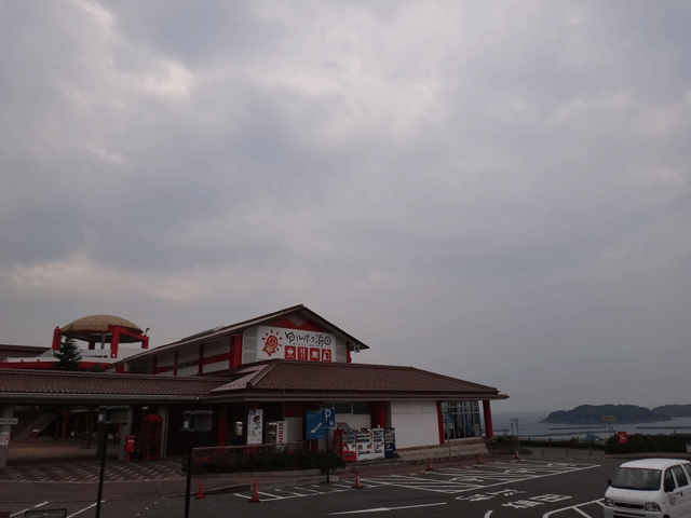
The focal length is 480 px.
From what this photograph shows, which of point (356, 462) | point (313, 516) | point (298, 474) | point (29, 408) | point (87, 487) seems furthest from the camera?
point (29, 408)

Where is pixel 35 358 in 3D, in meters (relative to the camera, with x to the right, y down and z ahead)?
(-40.60, 13.06, 62.97)

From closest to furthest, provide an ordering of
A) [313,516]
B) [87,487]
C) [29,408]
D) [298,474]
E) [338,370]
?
[313,516], [87,487], [298,474], [338,370], [29,408]

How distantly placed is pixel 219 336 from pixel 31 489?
603 inches

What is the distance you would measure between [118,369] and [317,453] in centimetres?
3767

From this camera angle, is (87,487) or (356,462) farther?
(356,462)

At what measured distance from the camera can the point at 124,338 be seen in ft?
232

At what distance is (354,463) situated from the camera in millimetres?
25562

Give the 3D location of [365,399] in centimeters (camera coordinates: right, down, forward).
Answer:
(116, 820, 2803)

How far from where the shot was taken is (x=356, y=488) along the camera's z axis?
1858 centimetres

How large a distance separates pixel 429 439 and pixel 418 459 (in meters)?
2.73

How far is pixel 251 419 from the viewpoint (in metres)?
24.3

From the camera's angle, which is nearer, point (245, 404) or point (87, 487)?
point (87, 487)

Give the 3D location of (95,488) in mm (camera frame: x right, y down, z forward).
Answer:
(-9330, 8564, 17969)

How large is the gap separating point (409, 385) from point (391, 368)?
3.71m

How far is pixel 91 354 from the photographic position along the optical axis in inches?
2544

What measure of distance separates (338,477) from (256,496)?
6.83 m

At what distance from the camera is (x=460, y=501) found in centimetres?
1567

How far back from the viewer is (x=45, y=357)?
6400 centimetres

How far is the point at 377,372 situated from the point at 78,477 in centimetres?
1872

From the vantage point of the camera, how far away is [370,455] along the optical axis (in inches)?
1048

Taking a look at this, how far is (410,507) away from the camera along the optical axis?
14.6m

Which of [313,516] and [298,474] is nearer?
[313,516]
